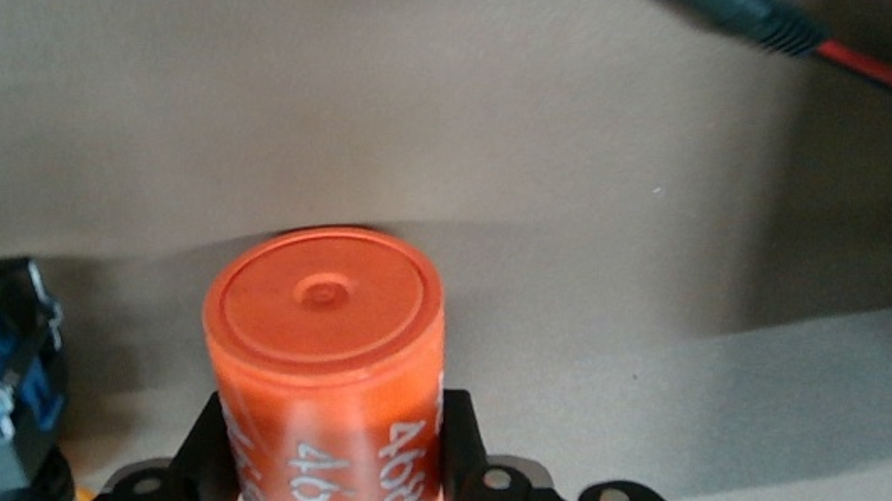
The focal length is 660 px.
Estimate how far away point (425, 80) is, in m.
0.133
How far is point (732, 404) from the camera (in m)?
0.193
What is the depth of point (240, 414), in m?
0.116
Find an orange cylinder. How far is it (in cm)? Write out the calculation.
Pixel: (327, 317)
Edge pixels: (221, 401), (440, 401)
Span in pixels = 440 - 221 = 219 px
Real span ≈ 4.1 cm
Distance from the camera = focal length × real span / span in pixels = 660 × 4.1 / 219 = 12.4 cm
